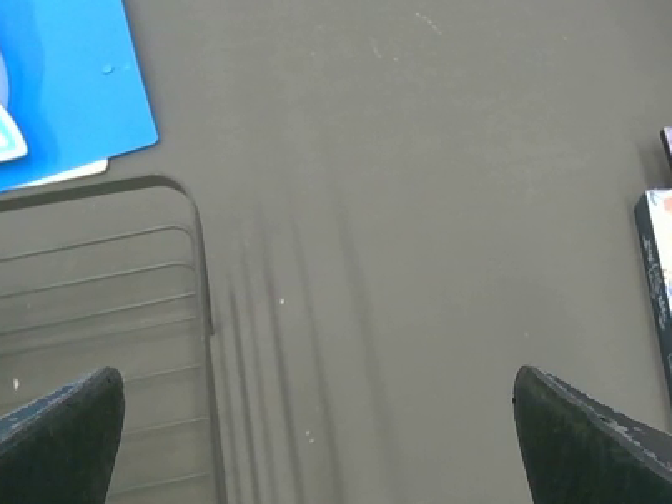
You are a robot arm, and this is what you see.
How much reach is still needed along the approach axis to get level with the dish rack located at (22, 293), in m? 0.188 m
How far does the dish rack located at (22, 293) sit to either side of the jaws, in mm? left 197 mm
